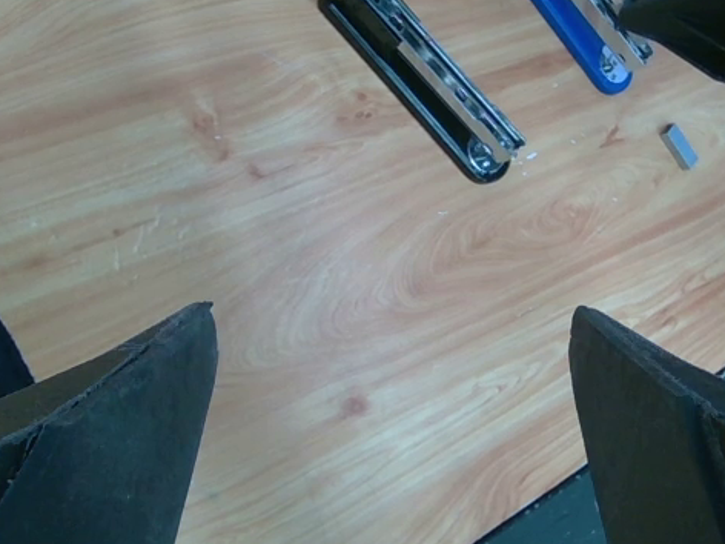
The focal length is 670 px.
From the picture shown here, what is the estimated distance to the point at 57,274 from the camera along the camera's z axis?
32.0 cm

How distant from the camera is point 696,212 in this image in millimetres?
498

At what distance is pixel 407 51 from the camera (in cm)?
36.6

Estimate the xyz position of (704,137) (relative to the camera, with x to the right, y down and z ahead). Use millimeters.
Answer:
(269, -106, 501)

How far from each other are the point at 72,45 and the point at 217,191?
97 mm

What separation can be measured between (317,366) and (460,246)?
0.115 metres

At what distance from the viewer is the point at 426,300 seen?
401 millimetres

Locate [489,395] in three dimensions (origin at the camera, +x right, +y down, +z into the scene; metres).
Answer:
(0.081, 0.078, 0.421)

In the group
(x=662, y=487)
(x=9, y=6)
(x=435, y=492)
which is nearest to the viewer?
(x=662, y=487)

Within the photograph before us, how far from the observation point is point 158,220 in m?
0.338

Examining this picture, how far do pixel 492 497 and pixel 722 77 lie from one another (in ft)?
0.956

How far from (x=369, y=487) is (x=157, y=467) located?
0.949 feet

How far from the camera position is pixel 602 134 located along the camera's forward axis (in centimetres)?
45.8

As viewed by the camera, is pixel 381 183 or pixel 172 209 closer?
pixel 172 209

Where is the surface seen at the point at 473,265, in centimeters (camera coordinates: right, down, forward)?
(7.1, -0.5, 41.5)

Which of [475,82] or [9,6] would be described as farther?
[475,82]

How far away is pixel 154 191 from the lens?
0.337 metres

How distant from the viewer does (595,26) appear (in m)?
0.437

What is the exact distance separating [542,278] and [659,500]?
13.72 inches

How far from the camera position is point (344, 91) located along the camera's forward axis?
0.377 meters

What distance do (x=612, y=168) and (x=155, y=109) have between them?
12.16 inches

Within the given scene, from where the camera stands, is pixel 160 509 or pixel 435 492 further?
pixel 435 492

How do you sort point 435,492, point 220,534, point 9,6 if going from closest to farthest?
point 9,6, point 220,534, point 435,492
